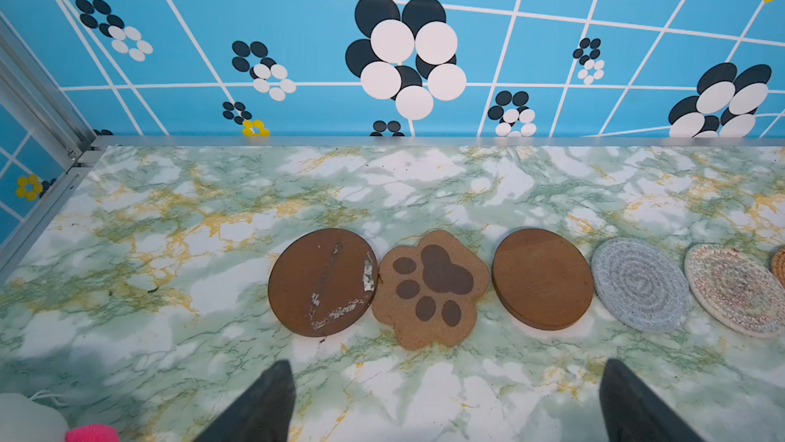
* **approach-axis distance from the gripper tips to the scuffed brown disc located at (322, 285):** 22 centimetres
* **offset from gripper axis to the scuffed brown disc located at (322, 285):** left: 12 centimetres, down: 18 centimetres
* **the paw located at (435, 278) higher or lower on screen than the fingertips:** higher
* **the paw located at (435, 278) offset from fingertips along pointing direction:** 24 centimetres
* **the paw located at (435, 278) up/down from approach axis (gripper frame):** down: 18 centimetres
